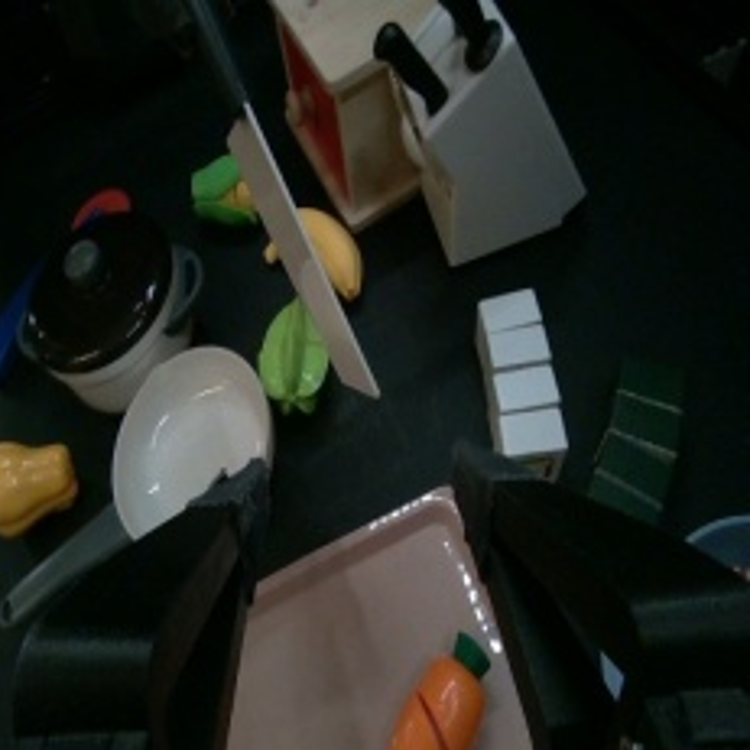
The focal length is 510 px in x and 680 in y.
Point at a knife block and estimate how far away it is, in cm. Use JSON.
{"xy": [498, 170], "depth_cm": 34.7}
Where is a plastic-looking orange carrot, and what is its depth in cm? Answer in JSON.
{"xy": [436, 732], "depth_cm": 25.0}
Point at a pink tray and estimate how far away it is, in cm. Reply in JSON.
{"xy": [339, 637], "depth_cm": 30.9}
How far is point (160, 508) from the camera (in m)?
0.35
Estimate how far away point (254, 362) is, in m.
0.40
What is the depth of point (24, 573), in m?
0.36
